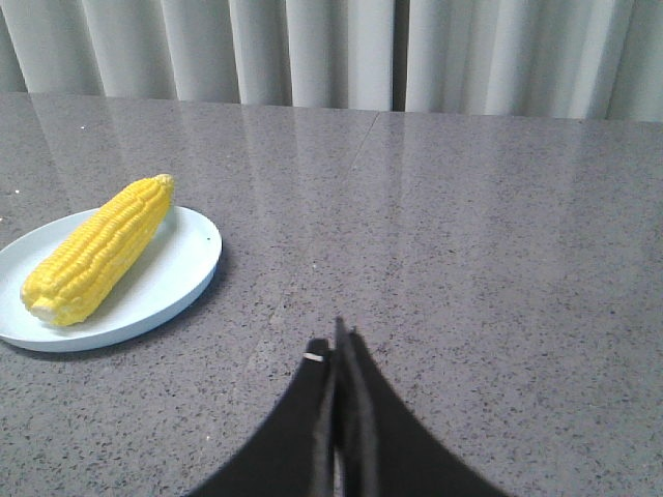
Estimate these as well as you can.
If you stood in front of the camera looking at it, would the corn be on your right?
yes
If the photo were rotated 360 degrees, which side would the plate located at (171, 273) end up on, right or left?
left
